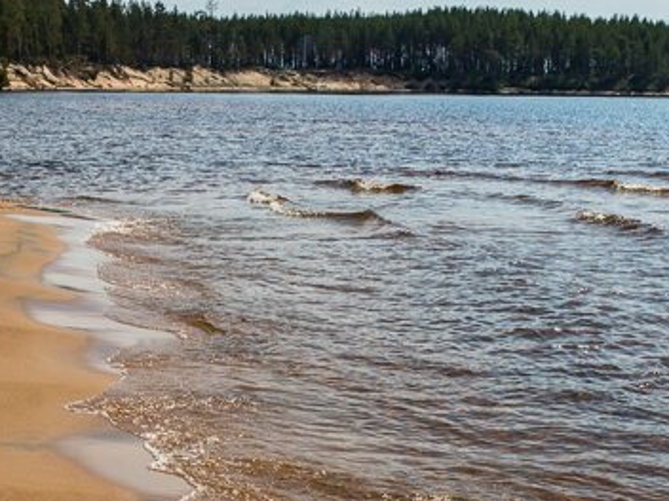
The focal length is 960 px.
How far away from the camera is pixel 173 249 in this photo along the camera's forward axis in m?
21.4

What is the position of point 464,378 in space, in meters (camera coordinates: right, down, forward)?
(1.61, 1.60, 11.91)

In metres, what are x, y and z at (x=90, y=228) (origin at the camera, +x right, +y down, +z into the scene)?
(-6.09, -0.53, 23.80)

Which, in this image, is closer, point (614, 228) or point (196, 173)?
point (614, 228)

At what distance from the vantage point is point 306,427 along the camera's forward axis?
976cm

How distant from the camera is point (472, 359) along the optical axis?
42.0 ft

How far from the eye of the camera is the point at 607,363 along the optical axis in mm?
12814

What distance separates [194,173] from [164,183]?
3.99 metres

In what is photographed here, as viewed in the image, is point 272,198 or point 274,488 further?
point 272,198

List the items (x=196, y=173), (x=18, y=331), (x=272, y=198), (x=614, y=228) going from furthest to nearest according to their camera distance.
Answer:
(x=196, y=173) > (x=272, y=198) > (x=614, y=228) > (x=18, y=331)

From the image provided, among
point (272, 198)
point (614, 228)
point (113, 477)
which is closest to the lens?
point (113, 477)

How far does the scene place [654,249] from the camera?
22.8m

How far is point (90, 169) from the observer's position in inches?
1552

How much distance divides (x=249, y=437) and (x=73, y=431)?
1723 millimetres

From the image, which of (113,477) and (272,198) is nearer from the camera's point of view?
(113,477)

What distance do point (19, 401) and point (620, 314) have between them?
9.95 metres

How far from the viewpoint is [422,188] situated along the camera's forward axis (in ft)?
120

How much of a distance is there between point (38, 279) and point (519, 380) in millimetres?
8803

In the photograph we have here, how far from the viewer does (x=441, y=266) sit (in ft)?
65.7

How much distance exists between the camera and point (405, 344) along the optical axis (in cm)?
1356

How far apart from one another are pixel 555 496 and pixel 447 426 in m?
1.96

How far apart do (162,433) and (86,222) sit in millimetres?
16441

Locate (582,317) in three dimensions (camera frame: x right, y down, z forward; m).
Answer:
(3.92, 1.09, 15.43)
